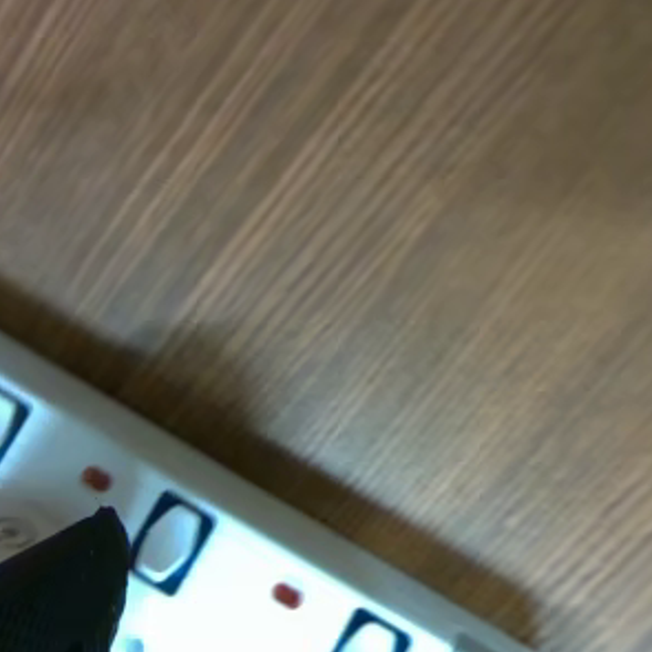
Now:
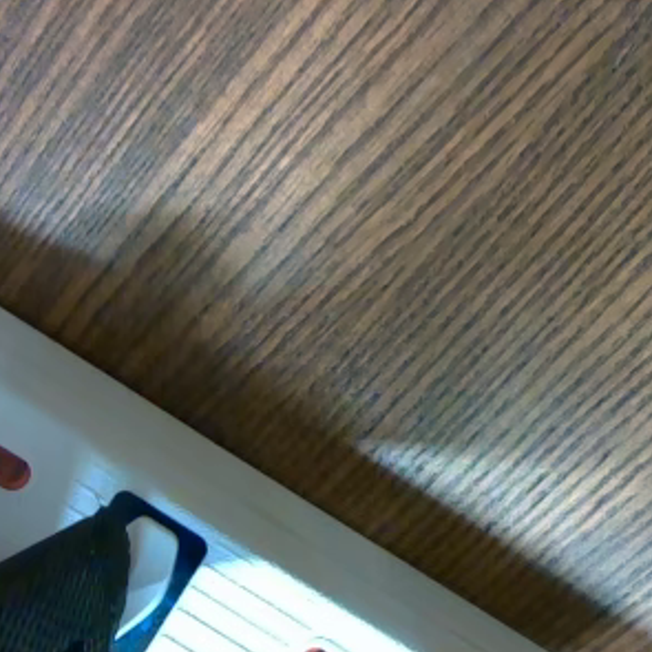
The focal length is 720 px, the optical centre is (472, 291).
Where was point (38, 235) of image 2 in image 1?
[114, 341]
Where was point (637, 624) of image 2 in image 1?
[490, 569]
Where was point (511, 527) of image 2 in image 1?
[415, 512]
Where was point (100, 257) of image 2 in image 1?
[151, 353]
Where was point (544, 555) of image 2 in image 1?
[428, 527]
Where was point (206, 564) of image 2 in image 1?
[217, 532]
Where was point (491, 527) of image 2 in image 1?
[398, 511]
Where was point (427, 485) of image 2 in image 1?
[354, 483]
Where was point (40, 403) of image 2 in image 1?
[119, 440]
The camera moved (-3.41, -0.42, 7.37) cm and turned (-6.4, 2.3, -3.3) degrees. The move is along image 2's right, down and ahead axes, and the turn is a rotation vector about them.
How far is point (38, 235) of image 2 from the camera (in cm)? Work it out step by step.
Same point in image 1: (114, 341)
Lens distortion: small
Without the rotation = (114, 341) rotated by (6.4, -2.3, 3.3) degrees = (77, 239)
Parallax in x = 77 − 38 = 39 px
Pixels from centre = 77 − 472 = -395 px
Depth = (focal length × move right − pixels from centre × move ahead) ÷ parallax = (720 × (-3.41) − (-395) × 7.37) ÷ 39 = (-2455.2 − (-2911.15)) ÷ 39 = 455.95 ÷ 39 = 11.7 cm
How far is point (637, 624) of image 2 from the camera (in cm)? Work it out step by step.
Same point in image 1: (490, 569)
Lens distortion: small
Without the rotation = (490, 569) rotated by (6.4, -2.3, 3.3) degrees = (448, 480)
Parallax in x = 448 − 637 = -189 px
Pixels from centre = 448 − 472 = -24 px
Depth = (focal length × move right − pixels from centre × move ahead) ÷ parallax = (720 × (-3.41) − (-24) × 7.37) ÷ (-189) = (-2455.2 − (-176.88)) ÷ (-189) = -2278.32 ÷ (-189) = 12.1 cm
